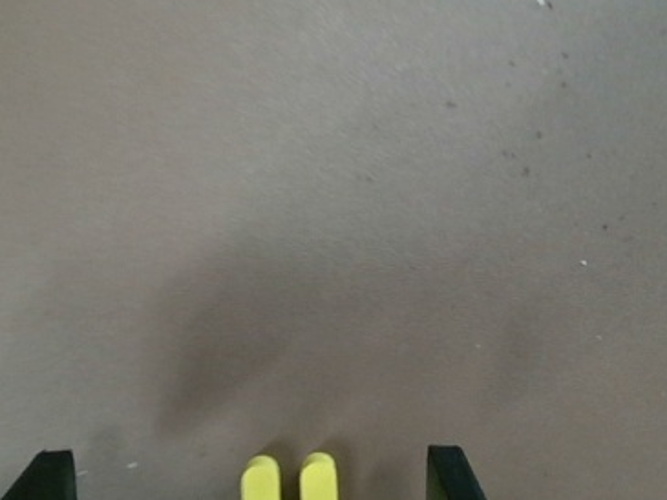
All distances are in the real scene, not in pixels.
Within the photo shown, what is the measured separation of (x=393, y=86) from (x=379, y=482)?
103mm

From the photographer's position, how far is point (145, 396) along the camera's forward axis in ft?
0.601

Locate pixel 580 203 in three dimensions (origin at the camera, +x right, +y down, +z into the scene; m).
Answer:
(0.064, -0.012, 0.187)

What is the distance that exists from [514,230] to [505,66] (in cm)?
4.3

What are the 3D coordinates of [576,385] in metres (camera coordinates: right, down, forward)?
(0.063, 0.035, 0.189)

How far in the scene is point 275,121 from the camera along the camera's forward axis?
0.182 metres

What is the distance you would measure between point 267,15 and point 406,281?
78mm

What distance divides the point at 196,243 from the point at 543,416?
0.101 meters

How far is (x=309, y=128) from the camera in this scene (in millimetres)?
183

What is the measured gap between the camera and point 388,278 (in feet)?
0.609

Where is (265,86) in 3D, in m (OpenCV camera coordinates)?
(-0.018, -0.043, 0.182)

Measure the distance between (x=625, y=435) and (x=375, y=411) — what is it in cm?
6.6

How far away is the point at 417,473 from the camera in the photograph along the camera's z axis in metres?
0.188

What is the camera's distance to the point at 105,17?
0.178m

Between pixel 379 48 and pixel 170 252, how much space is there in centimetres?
7.6

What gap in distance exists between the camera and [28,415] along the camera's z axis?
18.2cm

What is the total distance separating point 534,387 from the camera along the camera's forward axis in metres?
0.189

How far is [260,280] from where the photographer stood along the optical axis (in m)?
0.184
